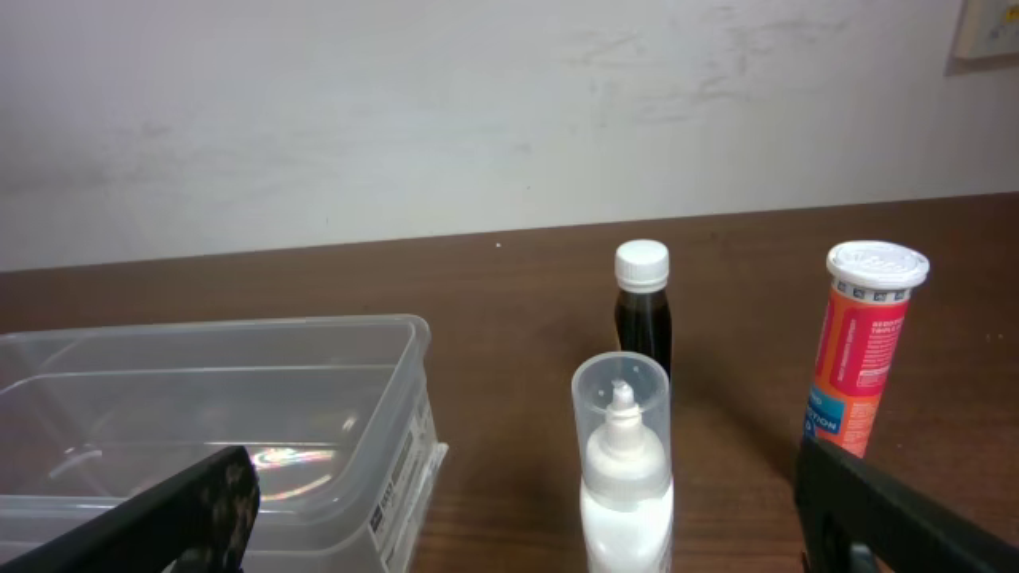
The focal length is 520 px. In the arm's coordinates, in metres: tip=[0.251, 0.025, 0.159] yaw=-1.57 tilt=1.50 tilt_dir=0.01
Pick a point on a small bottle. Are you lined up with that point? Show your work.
Small bottle: at (642, 312)
Going straight down, the gripper lands: below the picture
Offset right in the picture ≈ 0.067 m
Offset up in the picture ≈ 0.190 m
Picture right, in the arm's axes = (cos(yaw), sin(yaw)) = (cos(-1.57), sin(-1.57)) = (0.001, -1.000)
Picture up, in the arm's axes = (-sin(yaw), cos(yaw)) = (1.000, 0.001)
Move = offset right * picture right + offset up * picture up = 0.067 * (0.001, -1.000) + 0.190 * (1.000, 0.001) = (0.190, -0.067) m
Goal = tip + move = (0.251, 0.025) + (0.190, -0.067) = (0.441, -0.042) m
Distance to move = sqrt(0.190^2 + (-0.067)^2) = 0.201 m
Lined up (within 0.02 m)? 0.201 >= 0.02, so no
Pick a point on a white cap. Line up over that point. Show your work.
White cap: at (642, 255)
Going straight down, the gripper lands: below the picture
Offset right in the picture ≈ 0.070 m
Offset up in the picture ≈ 0.199 m
Picture right, in the arm's axes = (cos(yaw), sin(yaw)) = (cos(-1.57), sin(-1.57)) = (0.001, -1.000)
Picture up, in the arm's axes = (-sin(yaw), cos(yaw)) = (1.000, 0.001)
Move = offset right * picture right + offset up * picture up = 0.070 * (0.001, -1.000) + 0.199 * (1.000, 0.001) = (0.199, -0.070) m
Goal = tip + move = (0.251, 0.025) + (0.199, -0.070) = (0.450, -0.045) m
Distance to move = sqrt(0.199^2 + (-0.070)^2) = 0.211 m
Already lined up (within 0.02 m)? 0.211 >= 0.02, so no
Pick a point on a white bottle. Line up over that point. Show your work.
White bottle: at (621, 381)
Going straight down, the gripper lands: below the picture
Offset right in the picture ≈ 0.032 m
Offset up in the picture ≈ 0.059 m
Picture right, in the arm's axes = (cos(yaw), sin(yaw)) = (cos(-1.57), sin(-1.57)) = (0.001, -1.000)
Picture up, in the arm's axes = (-sin(yaw), cos(yaw)) = (1.000, 0.001)
Move = offset right * picture right + offset up * picture up = 0.032 * (0.001, -1.000) + 0.059 * (1.000, 0.001) = (0.059, -0.032) m
Goal = tip + move = (0.251, 0.025) + (0.059, -0.032) = (0.310, -0.007) m
Distance to move = sqrt(0.059^2 + (-0.032)^2) = 0.067 m
Already lined up (within 0.02 m)? 0.067 >= 0.02, so no
